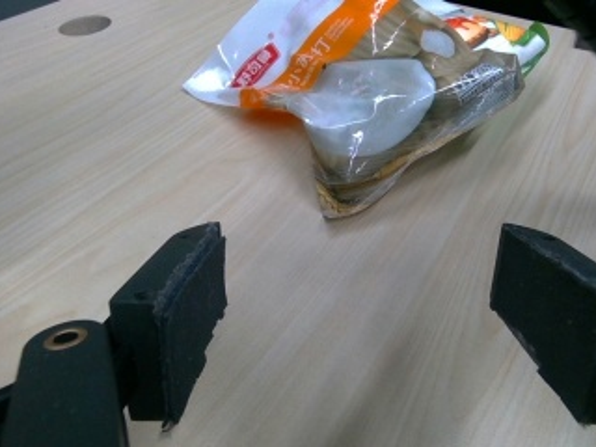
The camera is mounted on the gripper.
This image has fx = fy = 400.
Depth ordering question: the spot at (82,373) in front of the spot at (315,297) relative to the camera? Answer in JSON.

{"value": true}

